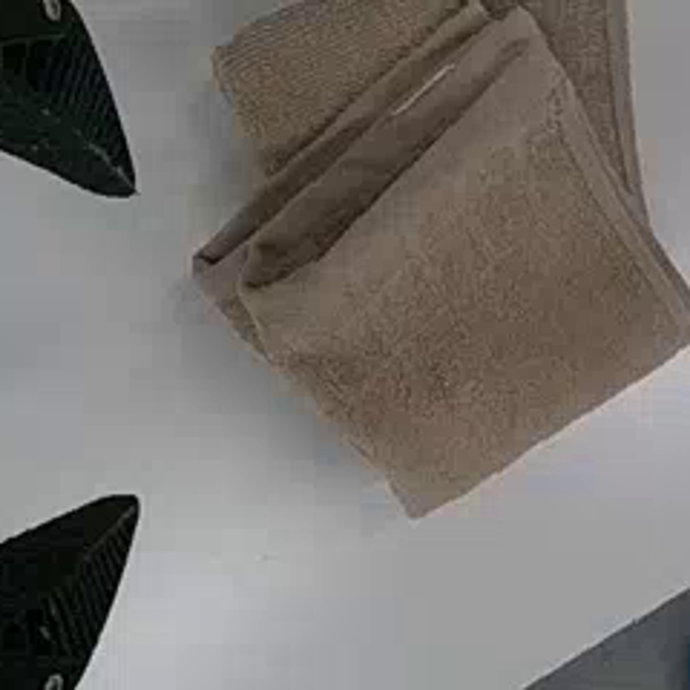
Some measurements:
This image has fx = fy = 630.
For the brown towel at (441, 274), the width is 16.5 cm.
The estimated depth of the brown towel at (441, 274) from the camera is 27.3 cm.
